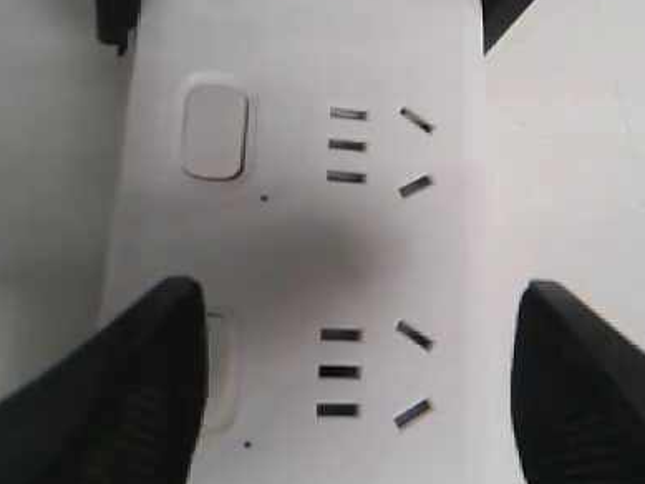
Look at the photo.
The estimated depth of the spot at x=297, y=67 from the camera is 0.16 m.
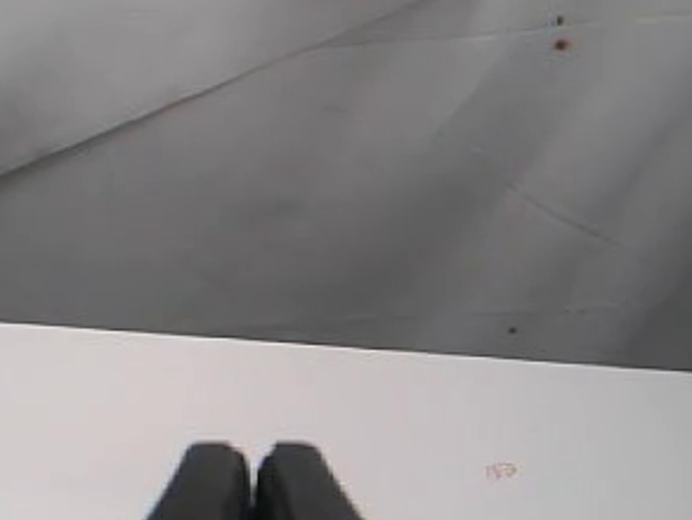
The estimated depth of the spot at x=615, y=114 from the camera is 0.95 m.
